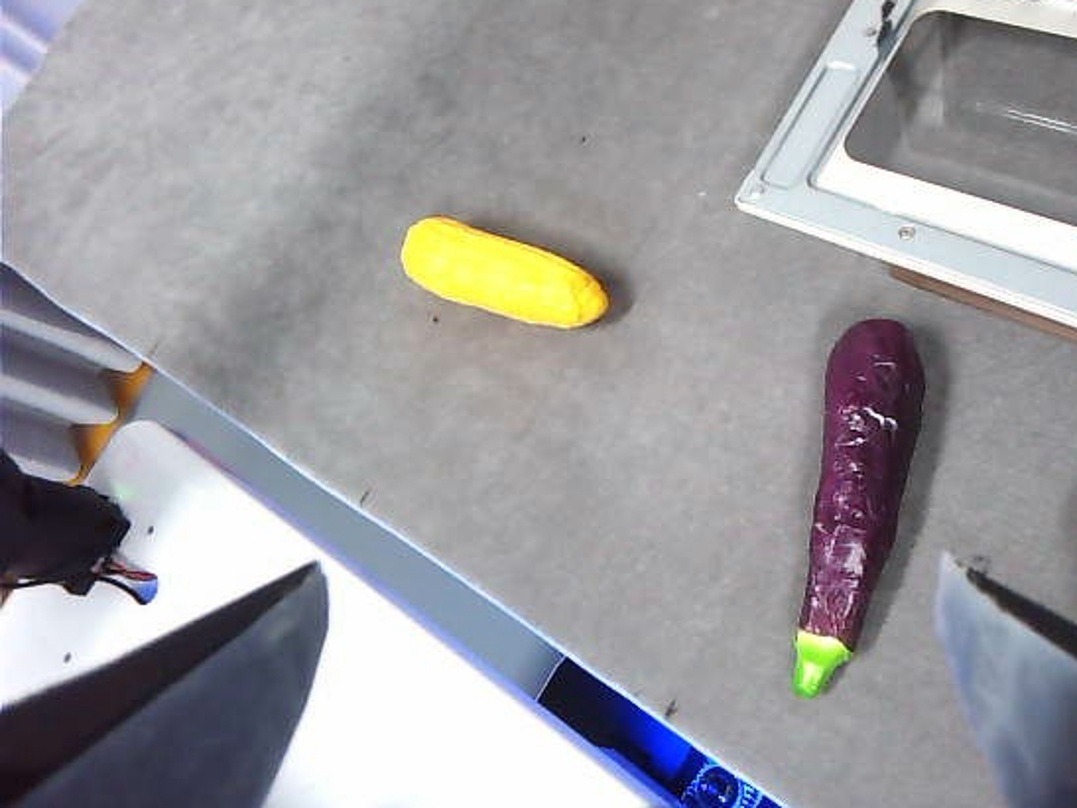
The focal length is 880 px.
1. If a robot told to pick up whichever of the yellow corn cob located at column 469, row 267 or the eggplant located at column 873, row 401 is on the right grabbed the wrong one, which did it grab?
The yellow corn cob
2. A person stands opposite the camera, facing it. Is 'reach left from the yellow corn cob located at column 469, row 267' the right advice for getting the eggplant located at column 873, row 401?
Yes
